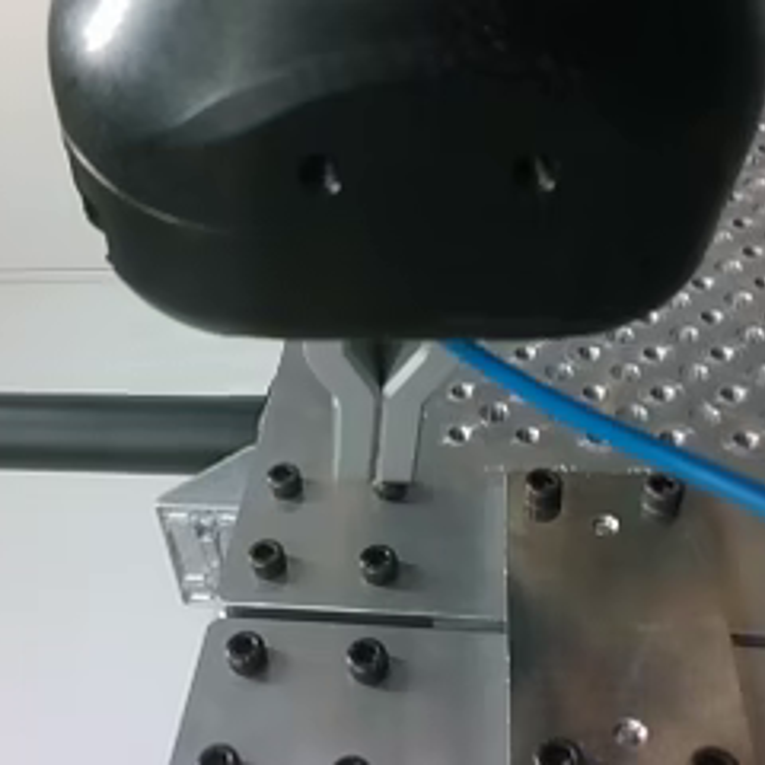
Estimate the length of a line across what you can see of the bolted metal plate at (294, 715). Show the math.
Real span ~ 7.3 cm
Edges: (192, 691), (505, 691)
Span in pixels = 505 - 192 = 313 px
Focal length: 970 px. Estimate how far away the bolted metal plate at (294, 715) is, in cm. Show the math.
Depth = focal length * real span / span in pixels = 970 * 7.3 / 313 = 22.6 cm
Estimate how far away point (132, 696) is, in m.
1.076
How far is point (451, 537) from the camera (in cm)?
26.1
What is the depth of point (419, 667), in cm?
23.1
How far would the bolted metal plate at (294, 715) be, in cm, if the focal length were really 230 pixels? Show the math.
Depth = focal length * real span / span in pixels = 230 * 7.3 / 313 = 5.4 cm
